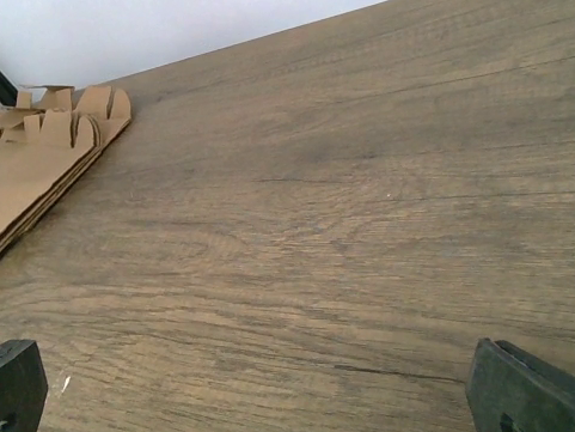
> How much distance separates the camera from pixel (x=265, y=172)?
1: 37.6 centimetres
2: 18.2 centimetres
1
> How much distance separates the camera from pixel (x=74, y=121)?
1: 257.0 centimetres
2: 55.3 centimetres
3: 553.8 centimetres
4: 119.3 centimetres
2
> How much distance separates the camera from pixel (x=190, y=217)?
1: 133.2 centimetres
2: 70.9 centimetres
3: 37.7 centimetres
3
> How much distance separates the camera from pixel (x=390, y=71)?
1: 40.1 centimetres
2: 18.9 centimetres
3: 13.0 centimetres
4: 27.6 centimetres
1
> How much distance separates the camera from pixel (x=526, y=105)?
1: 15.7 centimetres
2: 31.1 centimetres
2
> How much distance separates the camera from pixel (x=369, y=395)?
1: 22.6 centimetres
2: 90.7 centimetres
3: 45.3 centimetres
1
